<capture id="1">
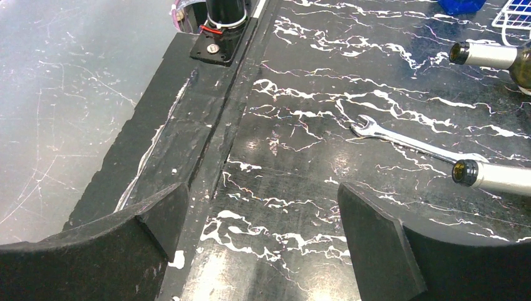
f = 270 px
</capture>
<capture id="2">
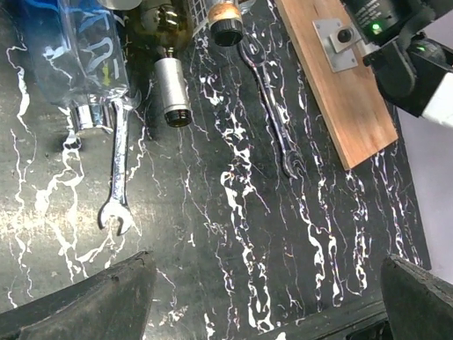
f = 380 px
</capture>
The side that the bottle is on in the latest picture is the left.
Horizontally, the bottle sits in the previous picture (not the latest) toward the right.
